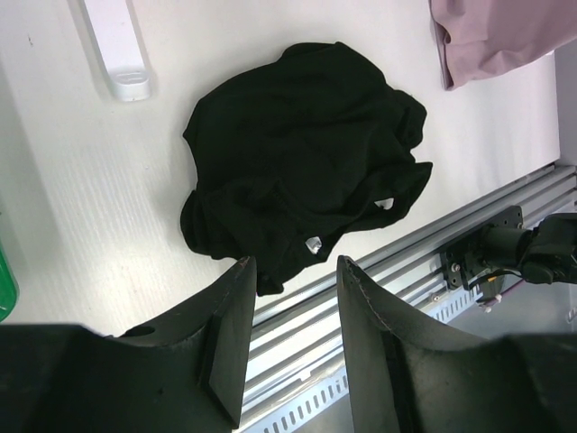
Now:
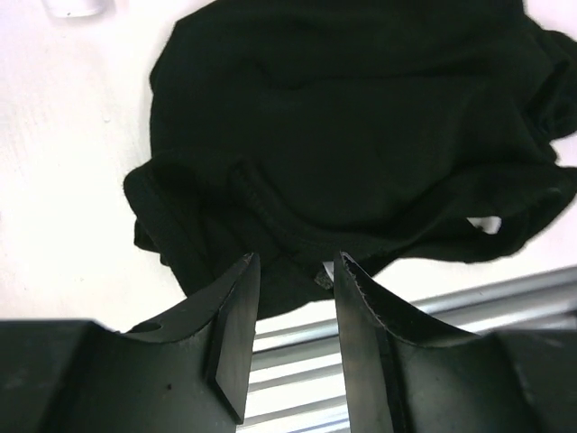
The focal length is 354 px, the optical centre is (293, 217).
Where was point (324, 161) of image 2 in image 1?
[311, 176]
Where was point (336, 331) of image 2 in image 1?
[311, 292]
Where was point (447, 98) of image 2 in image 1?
[361, 133]
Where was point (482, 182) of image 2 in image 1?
[384, 178]
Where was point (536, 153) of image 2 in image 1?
[405, 157]
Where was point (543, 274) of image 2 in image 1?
[418, 230]
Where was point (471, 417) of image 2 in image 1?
on the gripper
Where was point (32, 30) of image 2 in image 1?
[89, 108]
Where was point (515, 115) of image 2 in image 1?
[394, 139]
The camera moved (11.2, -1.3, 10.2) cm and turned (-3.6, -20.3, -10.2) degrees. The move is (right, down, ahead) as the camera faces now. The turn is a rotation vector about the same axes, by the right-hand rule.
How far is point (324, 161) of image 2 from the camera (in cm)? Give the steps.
Same point in image 1: (311, 176)
Lens distortion: small
With the camera's turn undone = (311, 176) rotated by (3.6, 20.3, 10.2) degrees = (455, 165)
Disparity in x = 455 - 324 = 131 px
Pixels from centre = 455 - 293 = 162 px
Depth = (focal length * move right - pixels from centre * move ahead) / disparity = (354 * 11.2 - 162 * 10.2) / 131 = (3964.8 - 1652.4) / 131 = 2312.4 / 131 = 17.7 cm
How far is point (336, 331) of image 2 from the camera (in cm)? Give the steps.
Same point in image 1: (311, 292)
Lens distortion: small
With the camera's turn undone = (311, 292) rotated by (3.6, 20.3, 10.2) degrees = (430, 288)
Disparity in x = 430 - 336 = 94 px
Pixels from centre = 430 - 293 = 137 px
Depth = (focal length * move right - pixels from centre * move ahead) / disparity = (354 * 11.2 - 137 * 10.2) / 94 = (3964.8 - 1397.4) / 94 = 2567.4 / 94 = 27.3 cm
